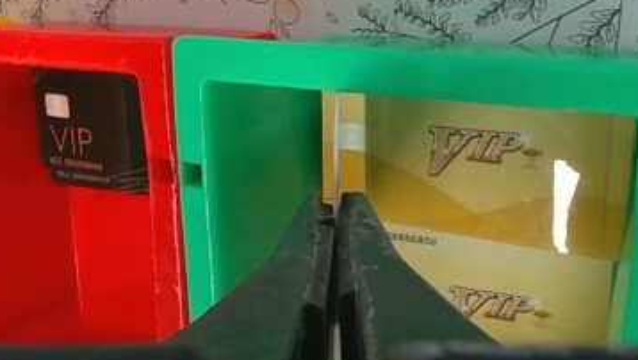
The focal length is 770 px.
How far does the camera sit from pixel <528, 318>? Answer: Maybe 25.3 centimetres.
Pixel <220, 88> and pixel <98, 287>: which one is nearer to the camera? Answer: Pixel <220, 88> is nearer.
Seen from the camera, which is farther off, pixel <519, 145> or pixel <597, 95>? Answer: Pixel <519, 145> lies farther out.
